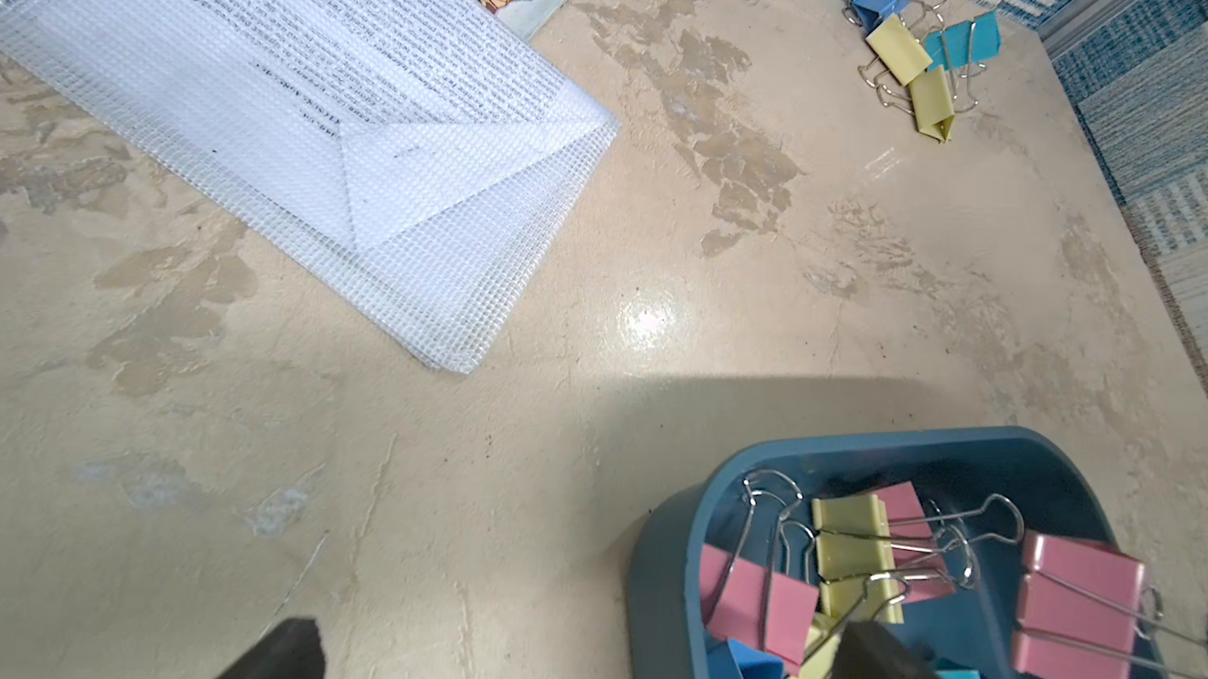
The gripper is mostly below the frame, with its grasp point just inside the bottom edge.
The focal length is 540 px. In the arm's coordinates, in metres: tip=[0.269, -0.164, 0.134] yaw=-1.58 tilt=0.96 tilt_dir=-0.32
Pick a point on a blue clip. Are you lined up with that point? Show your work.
Blue clip: pixel (747, 676)
Going straight down, the gripper lands at: (456, 625)
Gap right in the picture ≈ 0.097 m
Gap up in the picture ≈ -0.015 m
Picture right, in the arm's axes = (cos(yaw), sin(yaw)) = (cos(-1.58), sin(-1.58)) = (-0.009, -1.000)
Picture up, in the arm's axes = (-sin(yaw), cos(yaw)) = (1.000, -0.009)
Move = gap right × picture right + gap up × picture up = 0.097 × (-0.009, -1.000) + (-0.015) × (1.000, -0.009) = (-0.016, -0.097) m
Target = tip + move = (0.269, -0.164) + (-0.016, -0.097) = (0.253, -0.261) m
Length of the move = √((-0.016)² + (-0.097)²) = 0.098 m
Lined up (within 0.02 m)? 0.098 ≥ 0.02, so no
